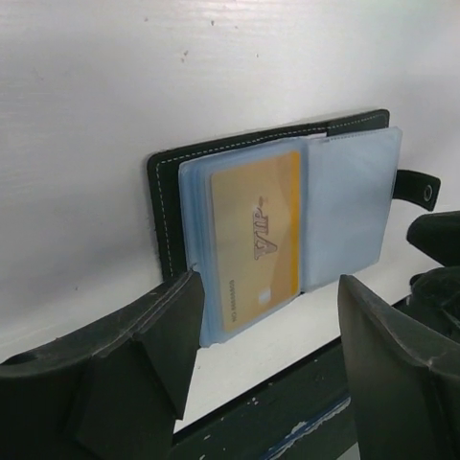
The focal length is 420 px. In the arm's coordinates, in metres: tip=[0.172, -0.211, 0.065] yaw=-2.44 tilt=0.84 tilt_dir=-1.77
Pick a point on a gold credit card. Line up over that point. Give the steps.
Gold credit card: pixel (257, 187)
Spot straight below the gripper: (197, 237)
Error right in the image ≈ 0.033 m
Error up in the image ≈ 0.016 m
Image right, in the arm's axes = (cos(yaw), sin(yaw)) = (cos(-2.44), sin(-2.44)) = (-0.764, -0.645)
Image up, in the arm's axes = (-sin(yaw), cos(yaw)) = (0.645, -0.764)
Move = error right × image right + error up × image up = 0.033 × (-0.764, -0.645) + 0.016 × (0.645, -0.764) = (-0.015, -0.034) m
New position = tip + move = (0.172, -0.211) + (-0.015, -0.034) = (0.157, -0.245) m
Distance to move = √((-0.015)² + (-0.034)²) = 0.037 m
Lined up to begin with (within 0.02 m)? 0.037 ≥ 0.02, so no
